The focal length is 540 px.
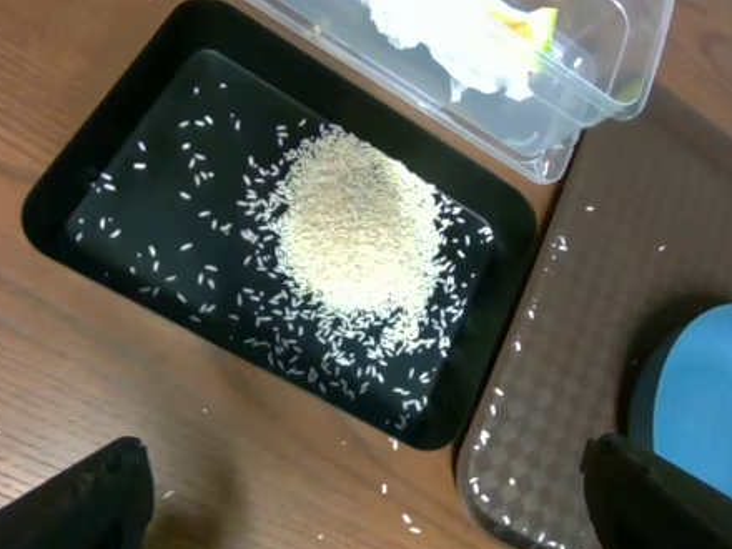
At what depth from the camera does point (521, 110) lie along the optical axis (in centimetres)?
37.8

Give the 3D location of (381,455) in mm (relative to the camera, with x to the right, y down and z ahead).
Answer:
(10, 114, 342)

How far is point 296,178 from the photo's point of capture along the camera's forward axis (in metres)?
0.362

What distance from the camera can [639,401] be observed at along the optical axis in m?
0.391

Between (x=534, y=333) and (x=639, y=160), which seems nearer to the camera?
(x=534, y=333)

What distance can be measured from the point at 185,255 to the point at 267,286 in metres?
0.053

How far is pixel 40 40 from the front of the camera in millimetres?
330

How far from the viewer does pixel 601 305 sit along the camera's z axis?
422mm

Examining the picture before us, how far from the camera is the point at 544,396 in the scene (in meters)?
0.388

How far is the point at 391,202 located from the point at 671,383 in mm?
261

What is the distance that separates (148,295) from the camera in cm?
31.8

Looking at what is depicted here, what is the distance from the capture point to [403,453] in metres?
0.347

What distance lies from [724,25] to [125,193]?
59.7cm

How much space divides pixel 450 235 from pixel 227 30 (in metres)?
0.202

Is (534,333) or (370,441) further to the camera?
(534,333)

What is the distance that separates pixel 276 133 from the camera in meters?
0.365

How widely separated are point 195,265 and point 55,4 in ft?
0.622

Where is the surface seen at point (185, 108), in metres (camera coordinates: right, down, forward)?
(-0.117, -0.107, 0.348)

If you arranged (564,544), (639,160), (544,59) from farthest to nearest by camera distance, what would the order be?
(639,160)
(564,544)
(544,59)

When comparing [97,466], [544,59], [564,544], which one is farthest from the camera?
[564,544]

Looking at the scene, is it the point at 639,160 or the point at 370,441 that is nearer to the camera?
the point at 370,441

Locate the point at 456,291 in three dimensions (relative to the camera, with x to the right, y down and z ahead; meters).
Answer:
(0.064, 0.012, 0.385)

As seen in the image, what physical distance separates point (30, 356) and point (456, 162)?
284 millimetres
